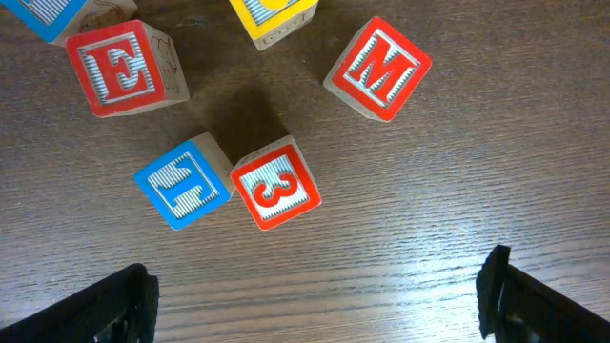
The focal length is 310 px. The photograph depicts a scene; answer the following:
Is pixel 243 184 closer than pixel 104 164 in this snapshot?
Yes

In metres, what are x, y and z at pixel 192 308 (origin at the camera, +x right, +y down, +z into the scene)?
(-0.064, 0.079, 0.178)

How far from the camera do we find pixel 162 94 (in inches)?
4.75

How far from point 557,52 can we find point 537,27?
17 millimetres

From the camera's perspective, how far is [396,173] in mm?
165

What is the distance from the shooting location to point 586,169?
0.17m

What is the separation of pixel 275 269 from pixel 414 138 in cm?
10.4

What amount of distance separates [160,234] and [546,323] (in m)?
0.16

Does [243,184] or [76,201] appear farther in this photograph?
[76,201]

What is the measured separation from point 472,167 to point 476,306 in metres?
0.09

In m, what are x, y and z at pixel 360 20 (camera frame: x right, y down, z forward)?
(0.028, -0.072, 0.147)

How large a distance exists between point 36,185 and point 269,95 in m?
0.13

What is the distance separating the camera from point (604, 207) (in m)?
0.18

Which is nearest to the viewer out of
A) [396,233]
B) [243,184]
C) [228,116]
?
[243,184]

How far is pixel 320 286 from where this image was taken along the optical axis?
179 mm

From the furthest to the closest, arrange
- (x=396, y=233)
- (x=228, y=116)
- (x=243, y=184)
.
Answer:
(x=396, y=233) → (x=228, y=116) → (x=243, y=184)

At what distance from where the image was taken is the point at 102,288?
7.2 cm

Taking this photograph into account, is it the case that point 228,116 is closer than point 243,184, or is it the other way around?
point 243,184

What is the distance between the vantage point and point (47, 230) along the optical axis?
6.38 inches

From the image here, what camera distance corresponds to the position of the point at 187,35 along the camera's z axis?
0.14 meters

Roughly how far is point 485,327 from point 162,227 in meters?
0.15

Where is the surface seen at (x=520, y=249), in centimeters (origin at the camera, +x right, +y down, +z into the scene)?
(12.9, 4.6, 18.0)

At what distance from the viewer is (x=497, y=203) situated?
173 mm
